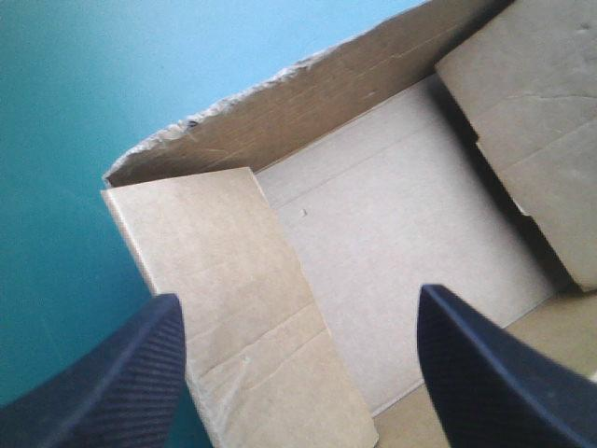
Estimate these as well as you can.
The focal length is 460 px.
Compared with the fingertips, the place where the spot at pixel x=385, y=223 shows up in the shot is higher.
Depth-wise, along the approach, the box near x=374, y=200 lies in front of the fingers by 202 millimetres.
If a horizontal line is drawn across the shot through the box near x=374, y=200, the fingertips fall below it.
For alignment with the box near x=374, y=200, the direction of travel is right.
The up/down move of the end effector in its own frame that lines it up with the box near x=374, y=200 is 42 millimetres down.
